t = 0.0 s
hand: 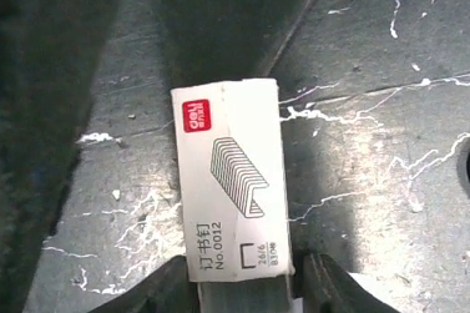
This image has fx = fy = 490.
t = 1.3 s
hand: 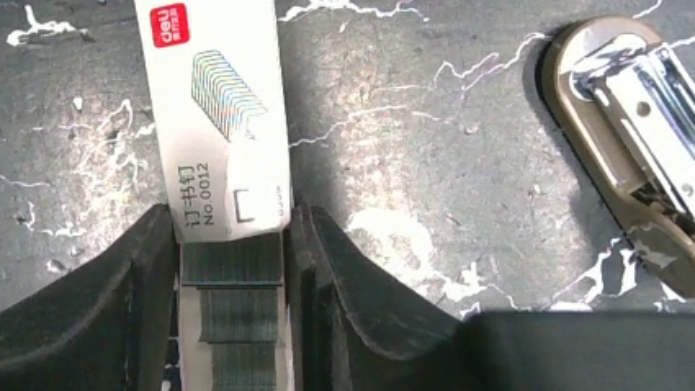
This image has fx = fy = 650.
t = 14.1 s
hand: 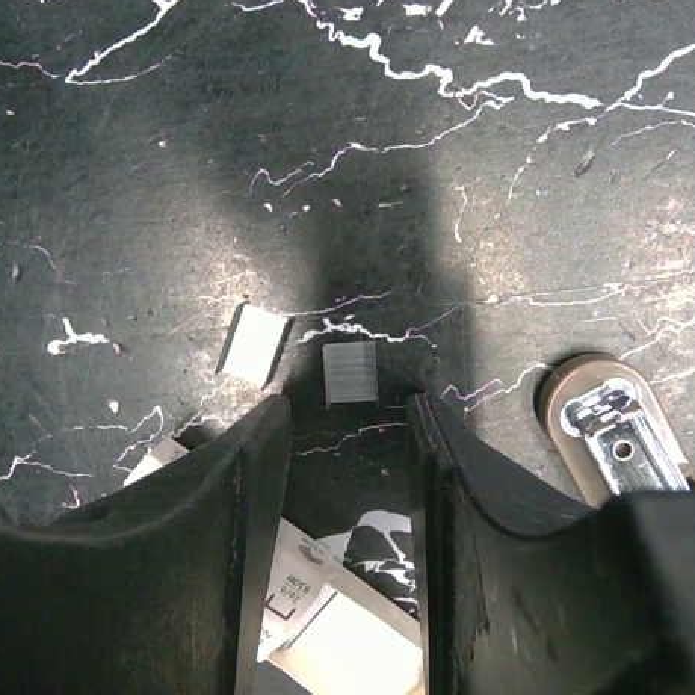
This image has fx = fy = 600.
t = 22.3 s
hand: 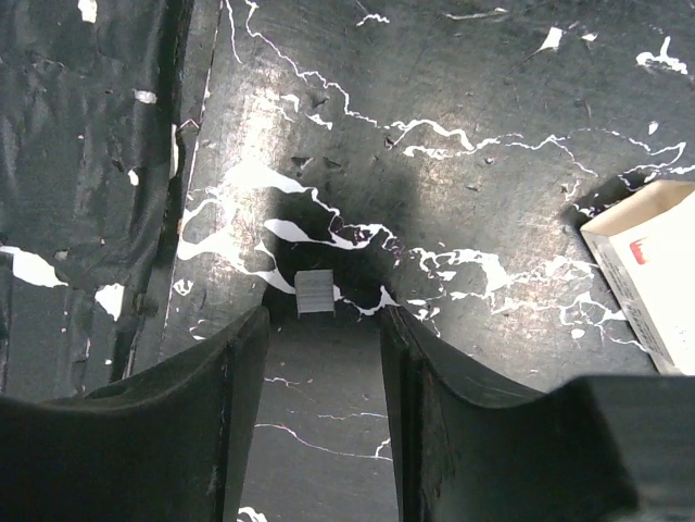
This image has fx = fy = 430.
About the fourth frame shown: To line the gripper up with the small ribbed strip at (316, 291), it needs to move 3 millimeters left.
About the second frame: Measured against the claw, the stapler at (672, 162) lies right.
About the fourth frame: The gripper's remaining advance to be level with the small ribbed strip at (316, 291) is 6 millimeters.
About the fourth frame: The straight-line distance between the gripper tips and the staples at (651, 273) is 103 millimeters.
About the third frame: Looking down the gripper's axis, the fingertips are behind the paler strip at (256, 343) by 13 millimeters.
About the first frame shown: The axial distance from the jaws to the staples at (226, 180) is 8 millimeters.
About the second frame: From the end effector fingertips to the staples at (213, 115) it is 28 millimeters.
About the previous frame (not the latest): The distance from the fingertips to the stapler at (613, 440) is 64 millimeters.
